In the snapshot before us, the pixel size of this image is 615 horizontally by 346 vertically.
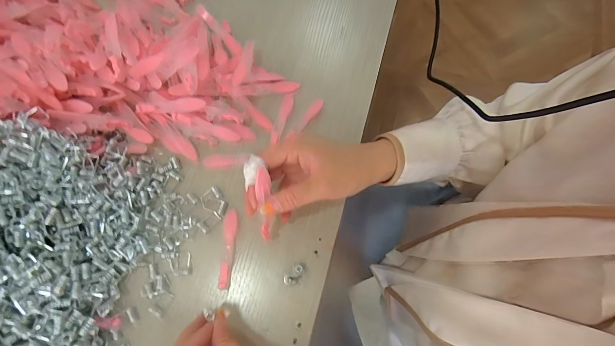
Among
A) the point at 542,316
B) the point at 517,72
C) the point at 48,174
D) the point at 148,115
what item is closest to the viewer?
the point at 542,316

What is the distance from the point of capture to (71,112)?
0.320 meters

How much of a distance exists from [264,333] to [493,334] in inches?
7.47

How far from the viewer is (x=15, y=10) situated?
1.168 feet

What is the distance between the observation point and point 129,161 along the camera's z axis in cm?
33.0

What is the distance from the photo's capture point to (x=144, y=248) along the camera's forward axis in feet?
0.978

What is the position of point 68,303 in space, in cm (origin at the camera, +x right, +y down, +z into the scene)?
(-20.8, 11.4, 26.4)

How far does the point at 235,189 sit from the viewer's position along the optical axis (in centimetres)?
32.6

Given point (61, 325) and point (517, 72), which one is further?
point (517, 72)

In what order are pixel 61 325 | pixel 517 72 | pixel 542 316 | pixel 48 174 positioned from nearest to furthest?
1. pixel 542 316
2. pixel 61 325
3. pixel 48 174
4. pixel 517 72

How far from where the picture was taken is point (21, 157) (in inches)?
10.95

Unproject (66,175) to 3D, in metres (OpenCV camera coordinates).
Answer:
(-0.233, 0.003, 0.293)

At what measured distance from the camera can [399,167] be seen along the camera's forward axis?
29.3 centimetres

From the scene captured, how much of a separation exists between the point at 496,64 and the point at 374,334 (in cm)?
117.4

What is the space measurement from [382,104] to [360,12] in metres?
0.721

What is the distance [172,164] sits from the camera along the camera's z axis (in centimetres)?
33.5

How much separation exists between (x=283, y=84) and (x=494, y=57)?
3.836 feet

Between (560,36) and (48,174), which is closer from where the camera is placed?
(48,174)

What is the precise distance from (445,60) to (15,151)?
127.3 cm

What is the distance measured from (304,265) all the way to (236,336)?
3.51 inches

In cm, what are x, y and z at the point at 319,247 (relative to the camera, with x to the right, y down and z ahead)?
(1.3, 7.6, 31.0)

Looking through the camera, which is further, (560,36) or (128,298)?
(560,36)

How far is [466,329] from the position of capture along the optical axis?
224 millimetres
